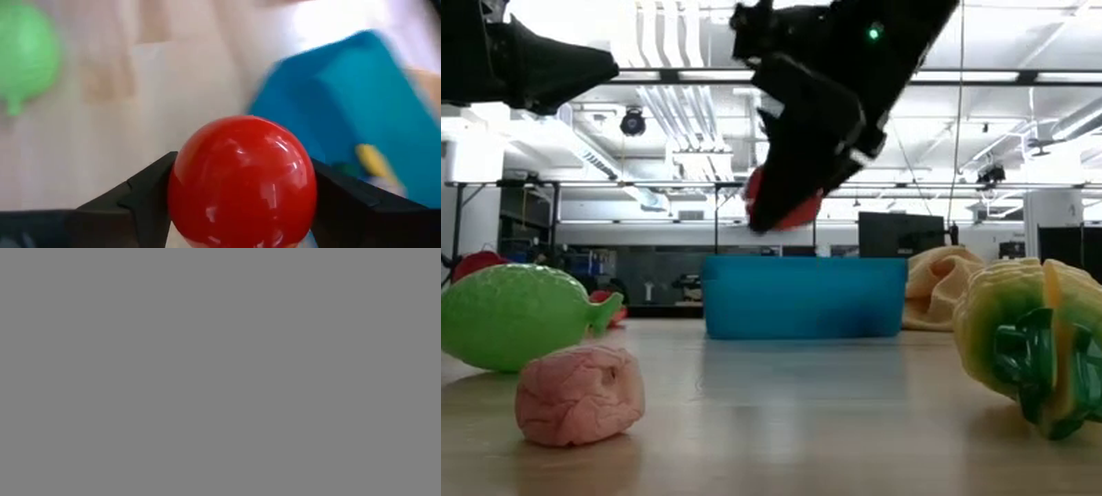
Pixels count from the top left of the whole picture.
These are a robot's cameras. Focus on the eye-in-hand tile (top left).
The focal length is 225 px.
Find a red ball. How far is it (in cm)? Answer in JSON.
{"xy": [242, 180], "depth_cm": 6.7}
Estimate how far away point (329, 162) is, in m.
0.21
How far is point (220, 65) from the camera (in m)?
0.22
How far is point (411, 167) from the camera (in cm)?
20.2
